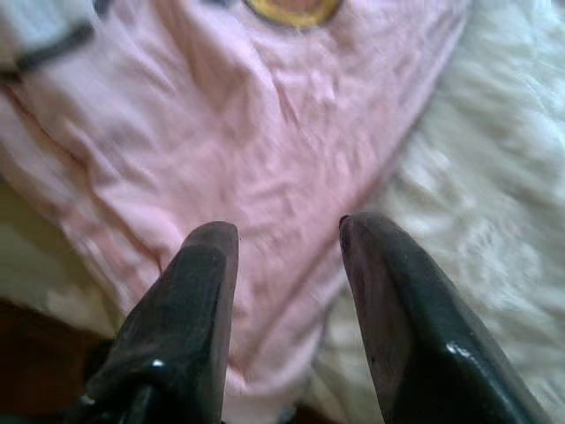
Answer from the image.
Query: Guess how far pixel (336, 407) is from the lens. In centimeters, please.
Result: 26.1 centimeters
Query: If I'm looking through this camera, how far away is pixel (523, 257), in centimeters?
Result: 24.3 centimeters
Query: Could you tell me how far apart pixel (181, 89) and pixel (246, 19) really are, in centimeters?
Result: 6.6 centimeters
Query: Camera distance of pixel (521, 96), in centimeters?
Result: 26.8 centimeters
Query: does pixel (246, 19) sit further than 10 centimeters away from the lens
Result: yes
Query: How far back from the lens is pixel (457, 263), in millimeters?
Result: 241 millimeters
